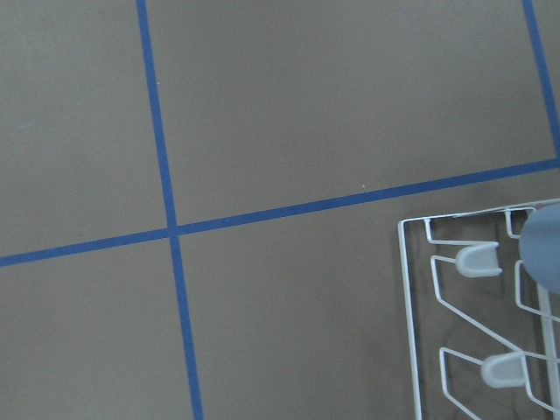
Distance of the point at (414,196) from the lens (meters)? 0.422 m
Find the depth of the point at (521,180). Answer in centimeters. 42.1 cm
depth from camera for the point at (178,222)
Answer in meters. 0.426 m
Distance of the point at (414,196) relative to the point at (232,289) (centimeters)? 21.2 cm
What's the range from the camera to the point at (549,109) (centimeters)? 42.6 cm
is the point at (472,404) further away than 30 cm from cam yep
